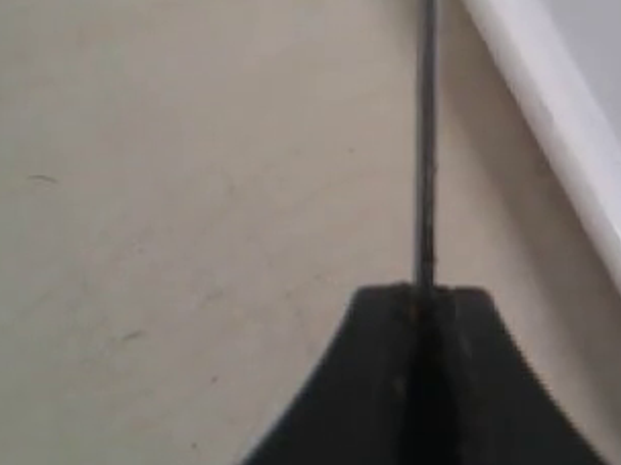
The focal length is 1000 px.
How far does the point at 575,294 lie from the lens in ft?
0.75

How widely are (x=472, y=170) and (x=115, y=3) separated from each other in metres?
0.10

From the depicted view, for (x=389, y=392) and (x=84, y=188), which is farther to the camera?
(x=84, y=188)

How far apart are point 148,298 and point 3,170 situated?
50 millimetres

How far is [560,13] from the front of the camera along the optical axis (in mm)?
244

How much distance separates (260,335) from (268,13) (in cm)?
8.2

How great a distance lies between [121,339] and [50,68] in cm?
7.2

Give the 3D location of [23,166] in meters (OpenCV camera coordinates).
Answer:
(-0.070, -0.017, 0.256)

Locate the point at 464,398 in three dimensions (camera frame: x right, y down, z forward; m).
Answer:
(0.014, 0.015, 0.091)

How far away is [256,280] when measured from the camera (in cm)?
24.1

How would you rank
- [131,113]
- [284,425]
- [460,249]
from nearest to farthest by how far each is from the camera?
[284,425] → [460,249] → [131,113]

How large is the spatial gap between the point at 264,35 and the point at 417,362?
0.17 meters

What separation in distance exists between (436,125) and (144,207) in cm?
7.3

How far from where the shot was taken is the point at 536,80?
233 mm

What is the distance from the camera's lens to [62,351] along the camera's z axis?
9.57 inches

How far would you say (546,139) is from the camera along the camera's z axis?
23.0 cm

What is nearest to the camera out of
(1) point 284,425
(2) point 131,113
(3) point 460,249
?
(1) point 284,425

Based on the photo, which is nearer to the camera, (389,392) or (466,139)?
(389,392)

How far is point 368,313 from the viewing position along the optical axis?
0.356ft

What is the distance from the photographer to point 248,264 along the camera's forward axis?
24.2 cm

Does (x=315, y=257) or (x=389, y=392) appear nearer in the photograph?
(x=389, y=392)

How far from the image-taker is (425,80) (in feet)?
0.80

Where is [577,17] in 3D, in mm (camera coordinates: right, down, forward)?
(67, -53, 243)
